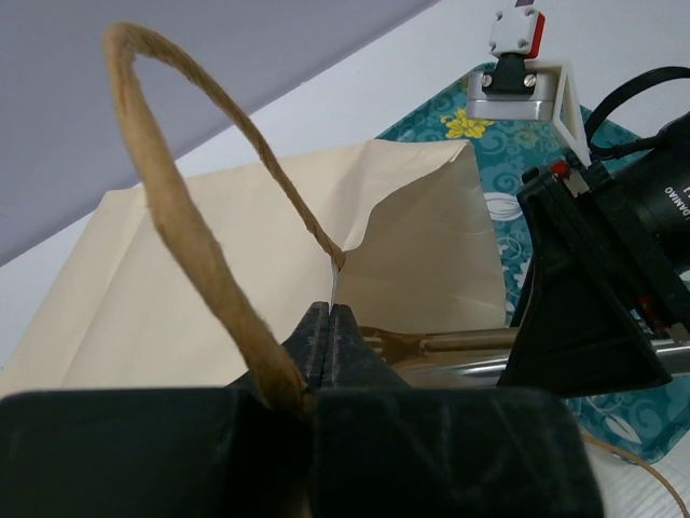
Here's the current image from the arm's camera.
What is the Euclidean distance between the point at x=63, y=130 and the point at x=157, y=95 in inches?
4.1 inches
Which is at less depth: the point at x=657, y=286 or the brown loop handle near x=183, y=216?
the brown loop handle near x=183, y=216
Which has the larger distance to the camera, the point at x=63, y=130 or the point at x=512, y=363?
the point at x=63, y=130
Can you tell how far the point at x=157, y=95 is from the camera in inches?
18.5 inches
